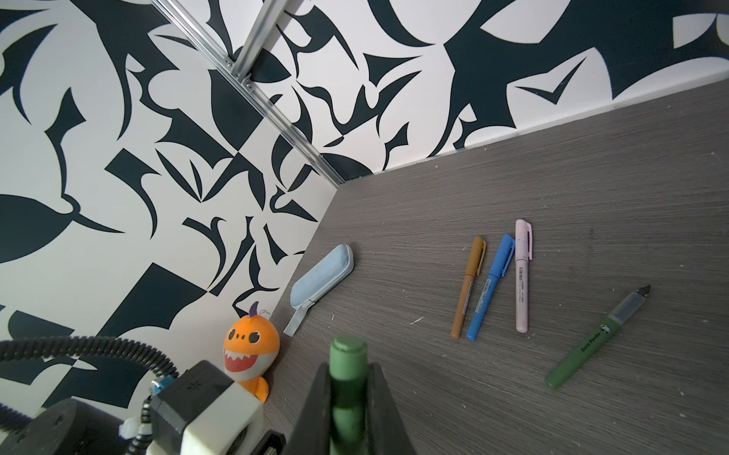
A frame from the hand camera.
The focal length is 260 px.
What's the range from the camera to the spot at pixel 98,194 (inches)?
~20.5 inches.
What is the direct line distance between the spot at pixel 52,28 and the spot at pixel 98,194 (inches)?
~11.7 inches.
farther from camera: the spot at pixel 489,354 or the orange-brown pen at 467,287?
The orange-brown pen at 467,287.
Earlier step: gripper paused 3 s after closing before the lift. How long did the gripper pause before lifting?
3 s
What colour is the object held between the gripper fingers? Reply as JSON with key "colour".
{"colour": "green"}
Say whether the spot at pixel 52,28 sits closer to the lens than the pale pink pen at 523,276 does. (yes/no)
No.
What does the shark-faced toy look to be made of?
It looks like it's made of smooth plastic or vinyl.
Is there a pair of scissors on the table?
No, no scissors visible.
